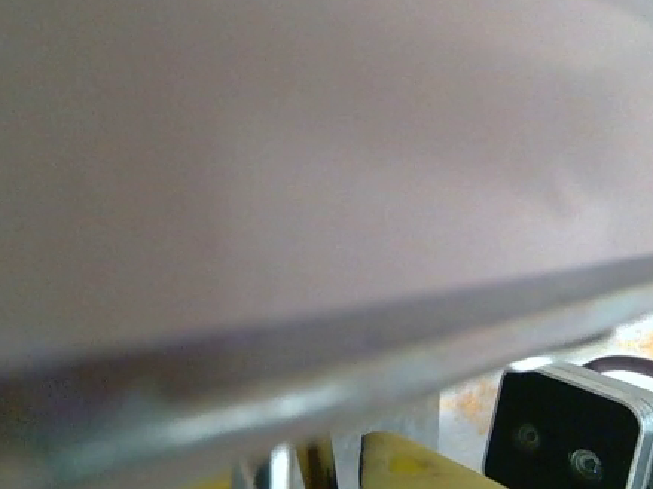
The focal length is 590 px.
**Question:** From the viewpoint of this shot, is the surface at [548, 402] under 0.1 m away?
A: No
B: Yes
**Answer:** A

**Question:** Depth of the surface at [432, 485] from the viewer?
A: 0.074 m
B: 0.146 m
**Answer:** A

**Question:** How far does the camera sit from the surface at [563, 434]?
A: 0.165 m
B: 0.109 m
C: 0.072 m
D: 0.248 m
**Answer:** A

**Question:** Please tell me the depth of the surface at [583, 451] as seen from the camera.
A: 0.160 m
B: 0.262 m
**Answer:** A

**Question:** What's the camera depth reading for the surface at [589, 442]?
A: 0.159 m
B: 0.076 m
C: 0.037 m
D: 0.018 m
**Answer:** A

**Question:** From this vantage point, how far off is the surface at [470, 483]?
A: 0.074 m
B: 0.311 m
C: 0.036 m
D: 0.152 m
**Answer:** A

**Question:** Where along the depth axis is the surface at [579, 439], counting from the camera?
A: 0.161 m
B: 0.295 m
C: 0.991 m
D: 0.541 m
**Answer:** A

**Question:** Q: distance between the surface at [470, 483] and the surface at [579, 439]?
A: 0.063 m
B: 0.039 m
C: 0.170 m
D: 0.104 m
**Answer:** D

